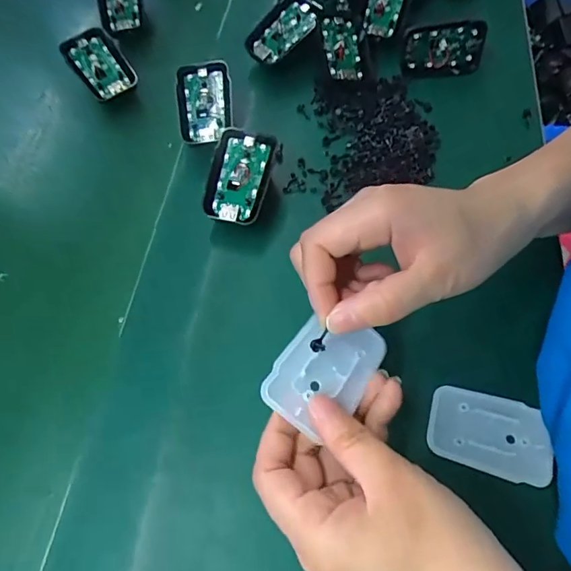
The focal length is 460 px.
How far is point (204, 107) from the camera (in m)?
0.368
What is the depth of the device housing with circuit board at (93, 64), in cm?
41.2
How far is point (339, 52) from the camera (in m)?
0.398
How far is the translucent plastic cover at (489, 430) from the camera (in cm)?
27.2
